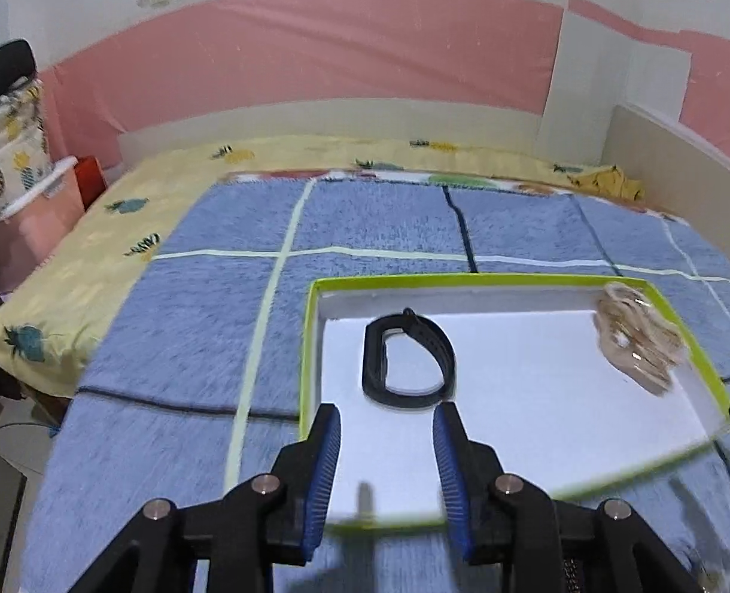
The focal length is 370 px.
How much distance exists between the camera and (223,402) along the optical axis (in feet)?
0.65

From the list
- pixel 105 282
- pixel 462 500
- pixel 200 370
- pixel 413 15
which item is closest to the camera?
pixel 462 500

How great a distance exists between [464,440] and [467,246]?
0.25 m

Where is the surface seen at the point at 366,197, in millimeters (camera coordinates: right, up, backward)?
(1, 107, -388)

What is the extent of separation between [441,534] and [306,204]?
32.8 centimetres

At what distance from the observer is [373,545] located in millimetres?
140

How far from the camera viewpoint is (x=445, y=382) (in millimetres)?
199

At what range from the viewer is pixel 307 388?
18.1 cm

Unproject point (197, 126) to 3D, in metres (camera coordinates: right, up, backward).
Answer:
(-0.671, 0.680, -1.245)

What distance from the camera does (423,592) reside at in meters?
0.12

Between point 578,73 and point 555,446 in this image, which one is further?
point 578,73

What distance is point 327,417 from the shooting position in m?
0.11

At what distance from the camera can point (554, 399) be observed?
200mm

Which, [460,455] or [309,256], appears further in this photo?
[309,256]

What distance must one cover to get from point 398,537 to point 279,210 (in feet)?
1.04

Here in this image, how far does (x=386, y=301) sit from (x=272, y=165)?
1.07 metres

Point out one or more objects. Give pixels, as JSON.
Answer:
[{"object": "black band", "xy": [408, 359]}]

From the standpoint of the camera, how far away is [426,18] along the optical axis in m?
0.98
